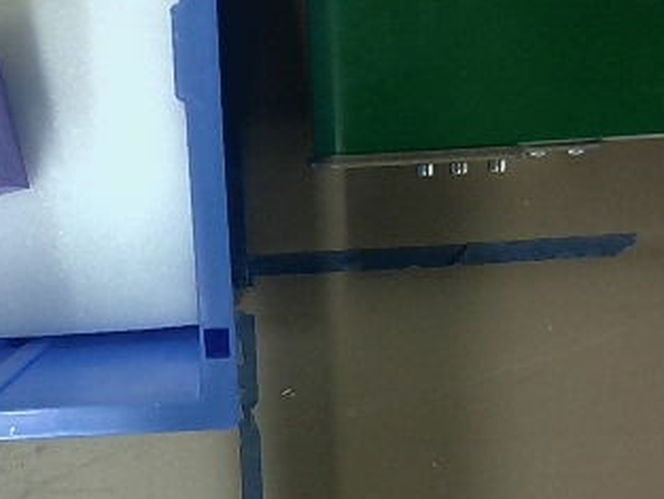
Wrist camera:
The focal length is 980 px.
Relative to the camera, point 100,364 sits at a depth of 39.3cm.
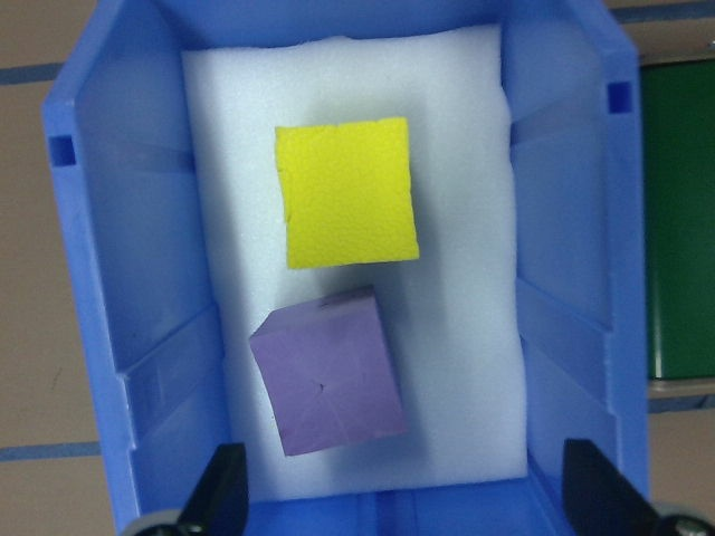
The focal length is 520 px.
Relative to the camera, the purple block seen at 329,370 sits at a depth of 23.5cm.
